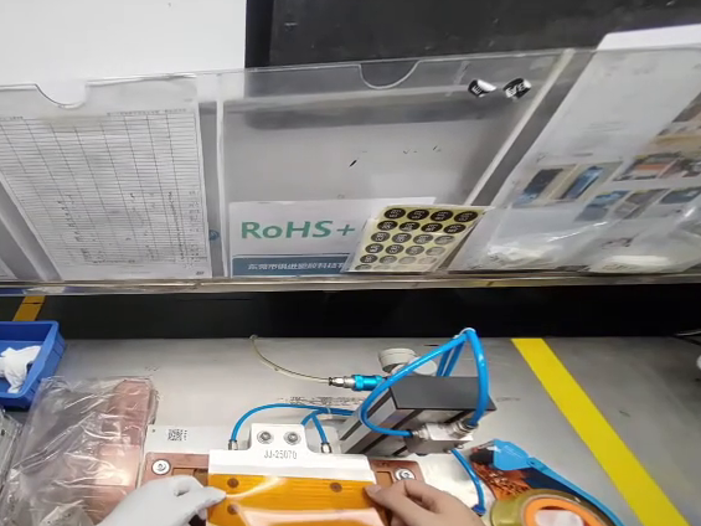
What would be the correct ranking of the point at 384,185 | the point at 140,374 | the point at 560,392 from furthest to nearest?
1. the point at 560,392
2. the point at 140,374
3. the point at 384,185

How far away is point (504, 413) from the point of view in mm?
656

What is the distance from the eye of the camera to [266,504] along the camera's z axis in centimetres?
33.5

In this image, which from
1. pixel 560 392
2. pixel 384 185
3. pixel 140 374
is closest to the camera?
pixel 384 185

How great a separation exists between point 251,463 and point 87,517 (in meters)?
0.200

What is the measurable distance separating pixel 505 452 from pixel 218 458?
348 millimetres

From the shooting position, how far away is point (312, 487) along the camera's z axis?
14.40 inches

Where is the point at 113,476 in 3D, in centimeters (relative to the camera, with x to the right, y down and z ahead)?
(-26.7, 34.3, 37.0)

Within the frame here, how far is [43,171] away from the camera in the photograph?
13.15 inches

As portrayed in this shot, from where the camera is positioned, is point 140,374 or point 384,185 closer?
point 384,185

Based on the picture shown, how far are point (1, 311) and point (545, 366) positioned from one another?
6.446ft

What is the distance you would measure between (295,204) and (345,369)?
13.99 inches

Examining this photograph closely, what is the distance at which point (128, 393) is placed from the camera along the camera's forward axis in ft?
1.542

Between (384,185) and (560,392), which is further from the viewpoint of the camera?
(560,392)

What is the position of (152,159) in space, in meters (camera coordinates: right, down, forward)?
(-0.180, -0.134, 0.358)

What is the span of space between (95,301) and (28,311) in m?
0.397

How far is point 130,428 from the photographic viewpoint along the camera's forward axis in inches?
16.70

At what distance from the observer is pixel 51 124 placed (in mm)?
307

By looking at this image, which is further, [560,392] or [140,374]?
[560,392]

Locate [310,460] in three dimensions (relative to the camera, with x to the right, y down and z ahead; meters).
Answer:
(-0.033, 0.277, 0.396)

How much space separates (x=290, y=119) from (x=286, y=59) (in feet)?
0.182

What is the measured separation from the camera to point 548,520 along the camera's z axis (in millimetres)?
490

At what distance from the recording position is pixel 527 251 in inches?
22.07
